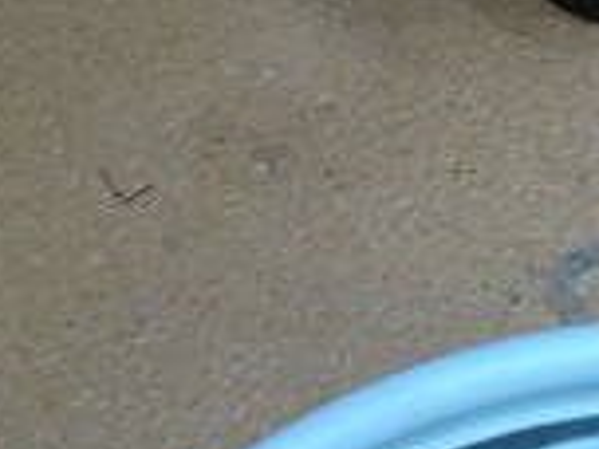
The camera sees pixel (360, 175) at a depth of 48.0 centimetres.
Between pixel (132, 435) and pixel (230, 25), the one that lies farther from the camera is pixel (230, 25).
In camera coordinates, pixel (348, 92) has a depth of 50.2 centimetres.
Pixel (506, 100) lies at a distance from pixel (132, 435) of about 19.3 centimetres.
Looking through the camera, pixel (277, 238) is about 47.4 centimetres away.
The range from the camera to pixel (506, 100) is 48.3 centimetres.
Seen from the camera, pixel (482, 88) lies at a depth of 48.8 centimetres.
